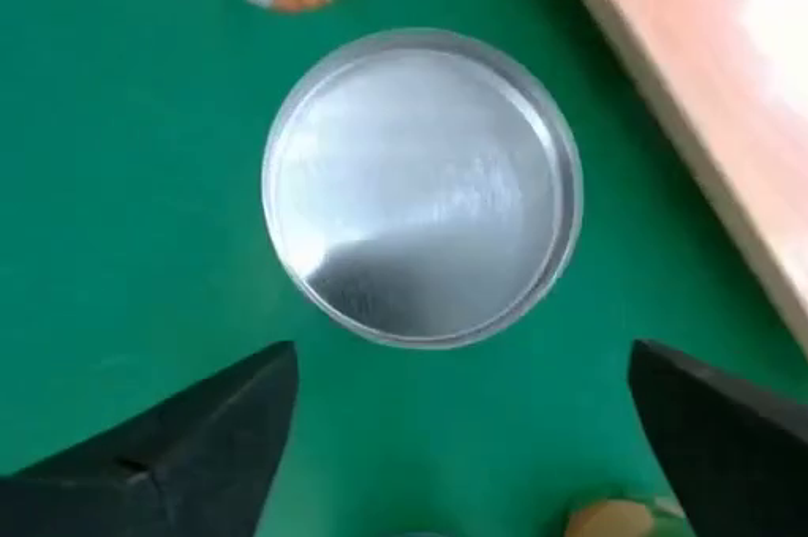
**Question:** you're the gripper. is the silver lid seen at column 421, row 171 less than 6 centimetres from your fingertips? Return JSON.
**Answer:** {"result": true}

